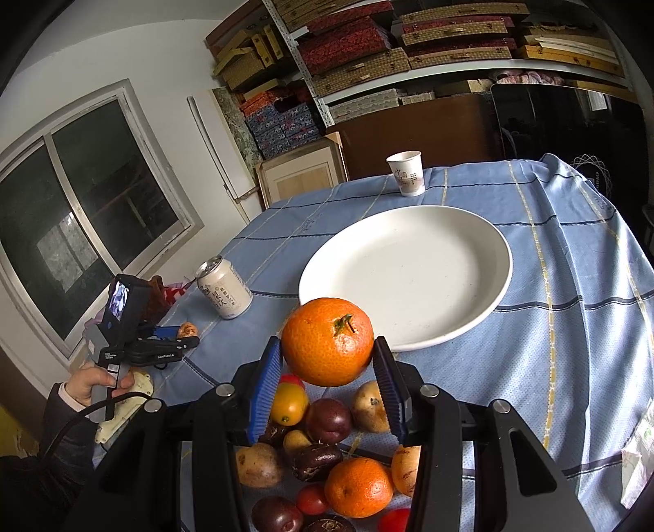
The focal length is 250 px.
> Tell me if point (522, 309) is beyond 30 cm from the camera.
no
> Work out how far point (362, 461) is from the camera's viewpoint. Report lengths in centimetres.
The depth is 13.3 cm.
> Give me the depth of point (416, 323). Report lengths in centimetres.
23.9 cm, roughly.
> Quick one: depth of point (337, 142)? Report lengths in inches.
It's 48.9 in away.
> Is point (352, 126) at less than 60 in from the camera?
yes
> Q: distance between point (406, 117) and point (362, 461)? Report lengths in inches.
It's about 53.0 in.
